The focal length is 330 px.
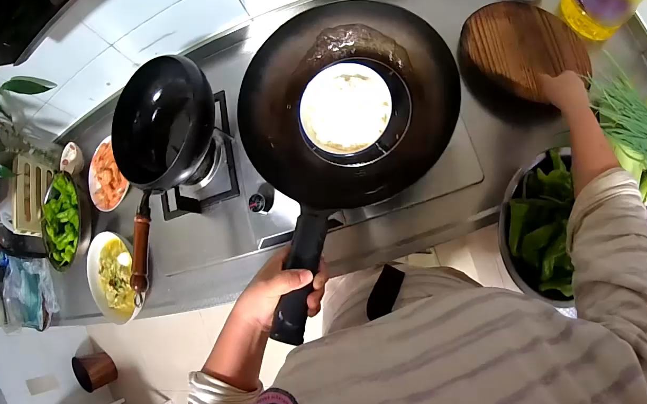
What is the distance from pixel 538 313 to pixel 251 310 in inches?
11.79

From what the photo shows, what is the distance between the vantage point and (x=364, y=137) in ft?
1.396

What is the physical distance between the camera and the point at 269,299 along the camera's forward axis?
346 millimetres

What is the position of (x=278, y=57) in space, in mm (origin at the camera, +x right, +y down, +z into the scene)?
(-81, -229, 491)

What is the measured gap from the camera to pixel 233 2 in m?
0.691

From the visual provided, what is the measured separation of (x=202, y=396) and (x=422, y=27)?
22.75 inches

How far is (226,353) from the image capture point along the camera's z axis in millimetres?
361

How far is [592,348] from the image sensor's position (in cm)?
15.5

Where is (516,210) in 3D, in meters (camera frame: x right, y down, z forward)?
(0.286, 0.019, 0.428)

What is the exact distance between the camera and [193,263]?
73.7 cm

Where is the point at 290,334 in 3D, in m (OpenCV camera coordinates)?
(-0.040, 0.140, 0.328)

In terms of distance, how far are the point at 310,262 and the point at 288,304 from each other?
5.3 cm

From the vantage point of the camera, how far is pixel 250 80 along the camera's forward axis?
47.1cm

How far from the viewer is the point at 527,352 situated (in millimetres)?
190

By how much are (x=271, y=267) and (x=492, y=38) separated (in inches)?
23.54

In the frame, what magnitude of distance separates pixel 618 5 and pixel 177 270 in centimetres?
118.2

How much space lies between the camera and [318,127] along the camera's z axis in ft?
1.434
